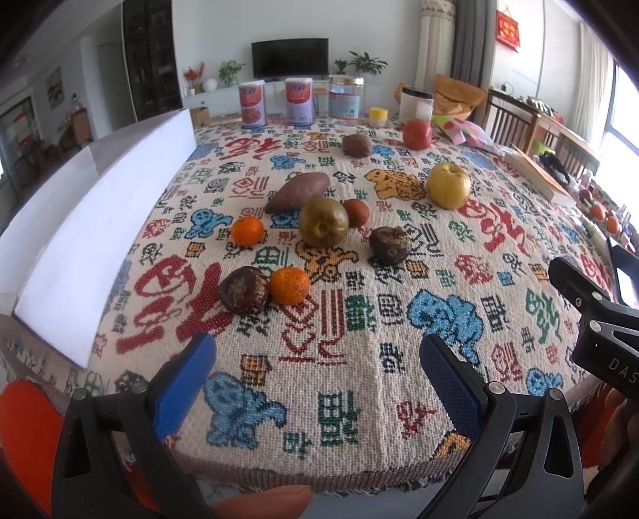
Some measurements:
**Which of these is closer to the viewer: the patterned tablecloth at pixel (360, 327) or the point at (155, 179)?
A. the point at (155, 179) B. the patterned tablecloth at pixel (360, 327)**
B.

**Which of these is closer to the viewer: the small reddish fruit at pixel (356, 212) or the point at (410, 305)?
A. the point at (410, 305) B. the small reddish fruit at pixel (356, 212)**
A.

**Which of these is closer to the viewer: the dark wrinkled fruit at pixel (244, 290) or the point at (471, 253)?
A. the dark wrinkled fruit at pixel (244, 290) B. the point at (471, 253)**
A.

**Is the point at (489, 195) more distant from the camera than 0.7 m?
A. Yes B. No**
B.

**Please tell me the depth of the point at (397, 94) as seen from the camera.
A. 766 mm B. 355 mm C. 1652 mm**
C.

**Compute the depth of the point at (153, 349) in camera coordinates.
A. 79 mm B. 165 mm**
B.

